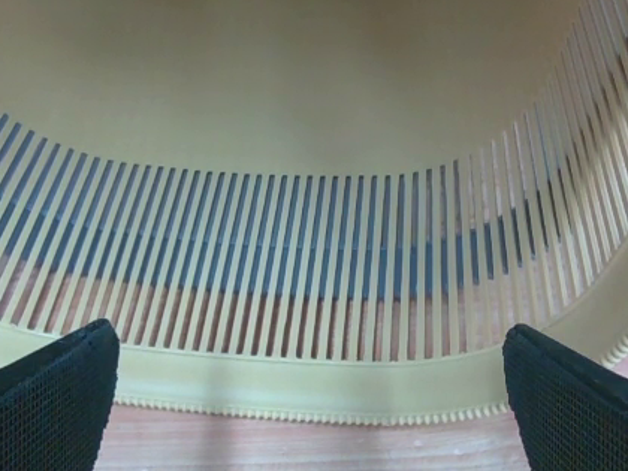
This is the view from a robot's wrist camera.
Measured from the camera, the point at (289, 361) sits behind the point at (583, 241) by 4.8 cm.
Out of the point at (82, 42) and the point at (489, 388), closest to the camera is the point at (489, 388).
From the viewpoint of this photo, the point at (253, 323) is 23.8 cm away.
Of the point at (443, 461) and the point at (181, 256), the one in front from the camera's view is the point at (443, 461).
